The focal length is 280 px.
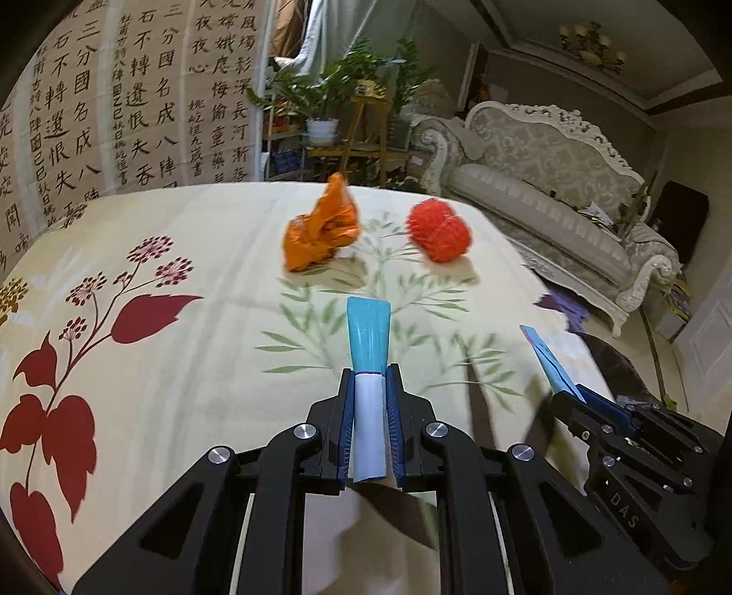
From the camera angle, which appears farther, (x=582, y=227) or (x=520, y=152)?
(x=520, y=152)

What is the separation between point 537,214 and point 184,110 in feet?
5.623

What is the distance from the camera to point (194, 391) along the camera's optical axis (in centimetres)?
13.9

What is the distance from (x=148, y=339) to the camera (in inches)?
6.09

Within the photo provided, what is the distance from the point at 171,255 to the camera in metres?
0.226

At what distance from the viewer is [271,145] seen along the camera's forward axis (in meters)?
1.234

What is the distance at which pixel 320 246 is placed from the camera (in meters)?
0.234

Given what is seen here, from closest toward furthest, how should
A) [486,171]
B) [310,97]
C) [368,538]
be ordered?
[368,538] → [310,97] → [486,171]

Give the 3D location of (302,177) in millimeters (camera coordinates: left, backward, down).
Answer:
(403, -1514, -774)

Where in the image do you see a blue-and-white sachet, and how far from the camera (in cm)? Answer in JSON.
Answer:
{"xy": [368, 339], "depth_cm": 13.1}

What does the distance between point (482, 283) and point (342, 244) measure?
14.4cm

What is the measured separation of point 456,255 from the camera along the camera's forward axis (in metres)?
0.273

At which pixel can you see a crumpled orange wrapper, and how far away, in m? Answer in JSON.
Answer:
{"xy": [320, 234], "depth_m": 0.235}

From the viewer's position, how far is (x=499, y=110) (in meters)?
1.673

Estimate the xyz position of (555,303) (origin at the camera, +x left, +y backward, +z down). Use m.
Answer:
(-0.209, -0.267, -0.005)

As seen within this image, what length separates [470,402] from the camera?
6.57 inches

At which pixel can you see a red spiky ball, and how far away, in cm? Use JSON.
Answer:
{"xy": [439, 231], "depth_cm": 26.5}

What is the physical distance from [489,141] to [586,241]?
111.7 cm

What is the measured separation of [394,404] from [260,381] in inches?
3.82

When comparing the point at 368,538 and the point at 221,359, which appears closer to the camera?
the point at 368,538
